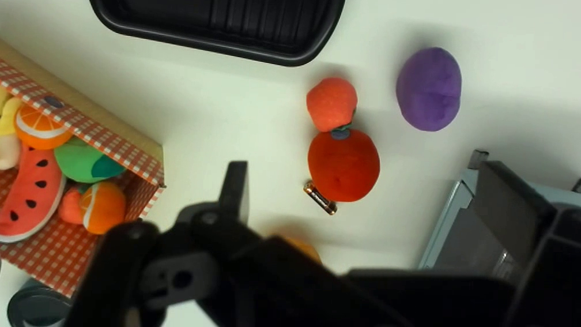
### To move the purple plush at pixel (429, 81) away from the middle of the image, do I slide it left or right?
right

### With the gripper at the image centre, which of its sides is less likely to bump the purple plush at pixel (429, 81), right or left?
left

